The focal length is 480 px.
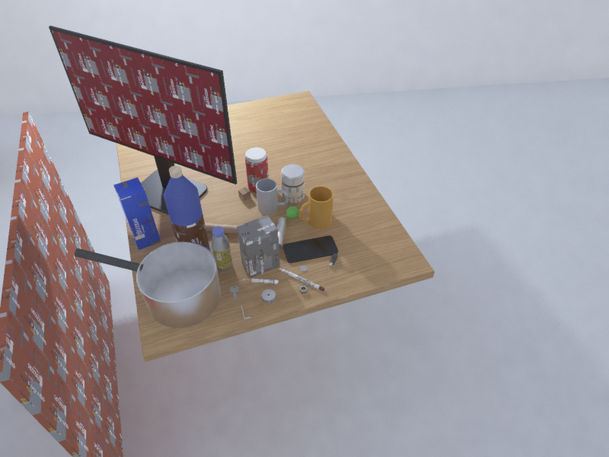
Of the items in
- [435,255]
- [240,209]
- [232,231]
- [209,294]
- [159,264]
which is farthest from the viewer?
[435,255]

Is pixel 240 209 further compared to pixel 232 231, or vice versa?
pixel 240 209

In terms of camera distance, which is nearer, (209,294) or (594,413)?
(209,294)

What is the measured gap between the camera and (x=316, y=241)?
1422 millimetres

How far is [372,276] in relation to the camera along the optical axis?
1.340 m

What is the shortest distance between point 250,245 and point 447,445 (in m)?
1.262

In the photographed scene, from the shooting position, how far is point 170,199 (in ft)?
3.958

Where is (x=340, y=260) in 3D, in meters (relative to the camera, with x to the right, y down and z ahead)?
(0.105, 0.094, 1.381)

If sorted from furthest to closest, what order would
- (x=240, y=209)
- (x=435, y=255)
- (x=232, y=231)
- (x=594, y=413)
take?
(x=435, y=255) > (x=594, y=413) > (x=240, y=209) > (x=232, y=231)

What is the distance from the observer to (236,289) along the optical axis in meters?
1.305

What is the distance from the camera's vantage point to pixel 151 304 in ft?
3.837

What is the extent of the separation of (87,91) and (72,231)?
0.736 meters

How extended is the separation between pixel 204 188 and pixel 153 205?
0.173 metres

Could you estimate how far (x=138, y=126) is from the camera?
4.656 ft

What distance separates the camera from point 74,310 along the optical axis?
5.512ft

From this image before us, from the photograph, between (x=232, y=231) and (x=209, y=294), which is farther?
(x=232, y=231)

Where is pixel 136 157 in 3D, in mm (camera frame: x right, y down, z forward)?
(-609, -258, 1724)

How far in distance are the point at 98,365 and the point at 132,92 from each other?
1.077m

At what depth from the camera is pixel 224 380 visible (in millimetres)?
2082

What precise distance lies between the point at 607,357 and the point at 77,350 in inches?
87.48

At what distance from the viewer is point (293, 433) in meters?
1.924

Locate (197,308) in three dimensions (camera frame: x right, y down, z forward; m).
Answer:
(-0.268, 0.201, 1.189)

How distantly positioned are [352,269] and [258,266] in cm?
26.7
